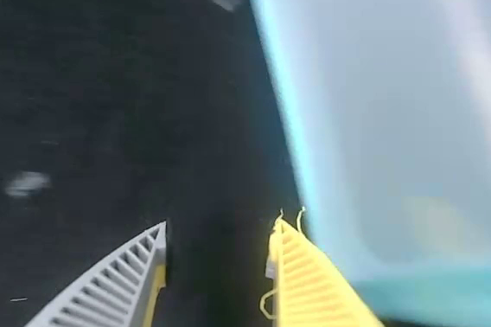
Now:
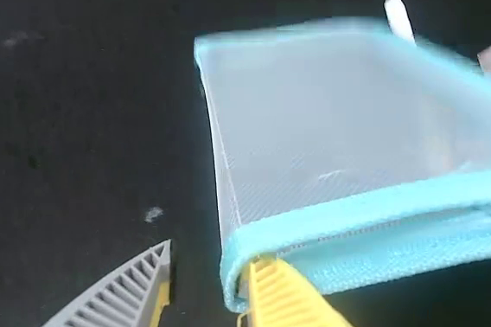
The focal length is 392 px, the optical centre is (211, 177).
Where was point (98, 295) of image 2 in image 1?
on the gripper
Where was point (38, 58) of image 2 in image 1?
out of view
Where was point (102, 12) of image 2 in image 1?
out of view
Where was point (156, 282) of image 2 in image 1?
on the gripper
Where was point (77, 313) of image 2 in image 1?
on the gripper
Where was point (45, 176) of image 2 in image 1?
out of view
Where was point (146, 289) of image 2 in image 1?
on the gripper
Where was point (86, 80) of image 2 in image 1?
out of view
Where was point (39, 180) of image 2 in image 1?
out of view
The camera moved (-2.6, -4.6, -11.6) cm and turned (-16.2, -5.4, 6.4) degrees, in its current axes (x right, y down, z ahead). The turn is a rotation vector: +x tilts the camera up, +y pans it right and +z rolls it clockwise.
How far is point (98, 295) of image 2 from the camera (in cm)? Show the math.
Same point in image 1: it moves with the camera, so can't triangulate
Depth ≈ 9.8 cm
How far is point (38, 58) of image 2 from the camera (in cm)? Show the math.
Same point in image 1: out of view, so can't triangulate
Depth ≈ 30.6 cm
